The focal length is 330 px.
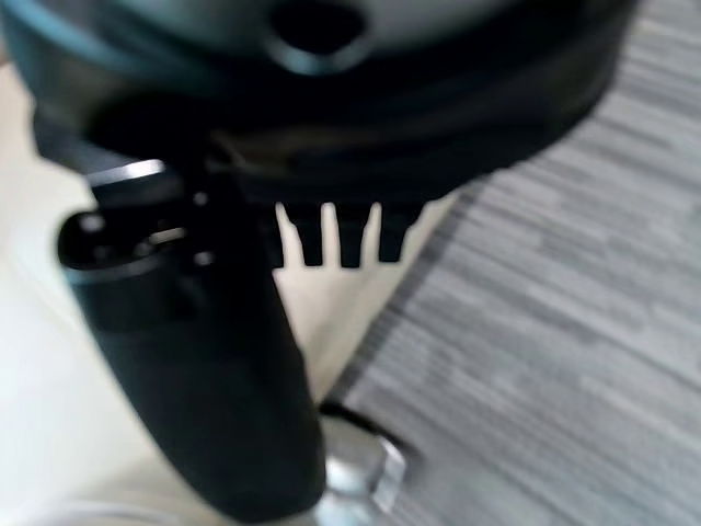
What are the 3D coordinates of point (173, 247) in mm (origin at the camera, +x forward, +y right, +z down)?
(56, -30, -5)

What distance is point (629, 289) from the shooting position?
1.854ft

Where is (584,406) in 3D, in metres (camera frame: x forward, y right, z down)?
(0.514, 0.365, 0.205)

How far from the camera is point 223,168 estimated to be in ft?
0.19

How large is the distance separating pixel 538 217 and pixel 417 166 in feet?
2.24

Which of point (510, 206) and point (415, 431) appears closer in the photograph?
point (415, 431)

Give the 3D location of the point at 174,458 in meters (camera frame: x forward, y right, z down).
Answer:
(0.074, -0.039, 0.042)

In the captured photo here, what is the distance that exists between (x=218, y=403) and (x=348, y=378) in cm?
53.7

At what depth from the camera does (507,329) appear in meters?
0.57

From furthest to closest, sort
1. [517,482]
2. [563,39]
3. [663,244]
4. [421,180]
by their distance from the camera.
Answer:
[663,244], [517,482], [421,180], [563,39]

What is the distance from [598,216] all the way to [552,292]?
0.604 feet

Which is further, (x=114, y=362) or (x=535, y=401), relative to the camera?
(x=535, y=401)

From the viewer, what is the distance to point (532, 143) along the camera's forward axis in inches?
2.42

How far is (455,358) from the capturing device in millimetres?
566

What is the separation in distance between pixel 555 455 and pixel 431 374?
0.21m

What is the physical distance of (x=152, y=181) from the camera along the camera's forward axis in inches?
2.16

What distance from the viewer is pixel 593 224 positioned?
62.0 cm

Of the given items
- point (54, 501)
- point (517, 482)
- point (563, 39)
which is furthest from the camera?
point (517, 482)

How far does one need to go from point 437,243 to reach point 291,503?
0.60m

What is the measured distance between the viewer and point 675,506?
452mm

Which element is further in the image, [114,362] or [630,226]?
[630,226]

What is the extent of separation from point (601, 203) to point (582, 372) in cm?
32.8

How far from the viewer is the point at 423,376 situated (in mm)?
564
